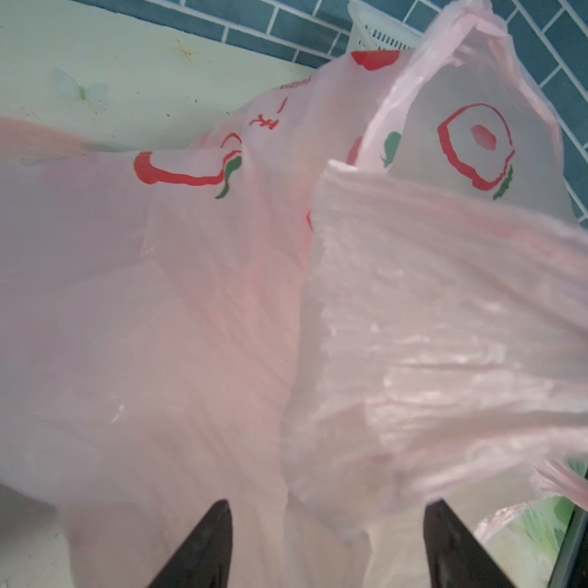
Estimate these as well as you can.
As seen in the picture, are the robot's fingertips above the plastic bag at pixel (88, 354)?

no

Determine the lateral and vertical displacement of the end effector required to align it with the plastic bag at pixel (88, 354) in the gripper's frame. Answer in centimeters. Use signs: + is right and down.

[-15.3, 2.8]

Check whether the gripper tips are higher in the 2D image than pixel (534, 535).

yes

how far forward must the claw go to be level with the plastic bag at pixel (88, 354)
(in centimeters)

11.6

